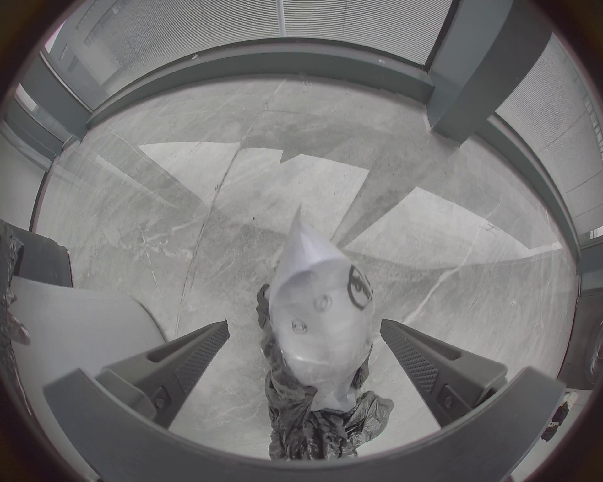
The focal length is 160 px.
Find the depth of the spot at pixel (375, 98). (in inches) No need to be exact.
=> It's 17 inches away.
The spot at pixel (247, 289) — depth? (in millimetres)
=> It's 313 millimetres away.
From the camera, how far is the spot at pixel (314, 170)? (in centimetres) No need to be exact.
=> I'd say 36 centimetres.
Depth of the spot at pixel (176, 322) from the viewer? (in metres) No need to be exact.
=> Somewhere near 0.30 metres.
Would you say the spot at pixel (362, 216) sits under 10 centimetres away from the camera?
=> no
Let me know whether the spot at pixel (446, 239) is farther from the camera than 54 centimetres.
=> no
